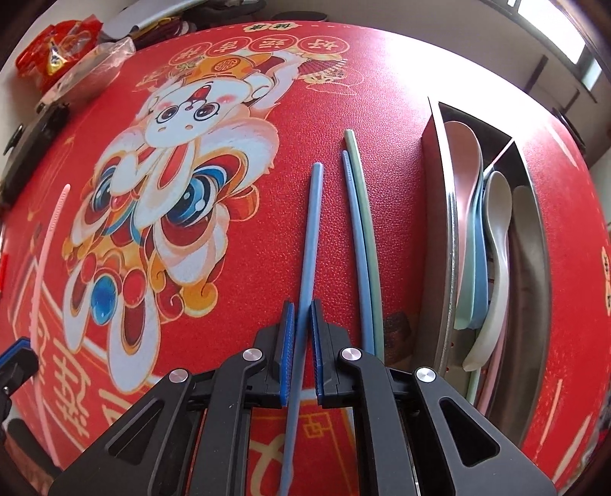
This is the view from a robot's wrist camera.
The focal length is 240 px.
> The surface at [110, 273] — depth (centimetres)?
roughly 13.5 cm
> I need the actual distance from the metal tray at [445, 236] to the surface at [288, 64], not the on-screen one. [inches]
roughly 9.9 in
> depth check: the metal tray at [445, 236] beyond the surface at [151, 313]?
no
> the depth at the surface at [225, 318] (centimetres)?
roughly 12.6 cm
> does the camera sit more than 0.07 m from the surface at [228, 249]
yes
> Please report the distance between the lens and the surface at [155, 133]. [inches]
roughly 7.1 in
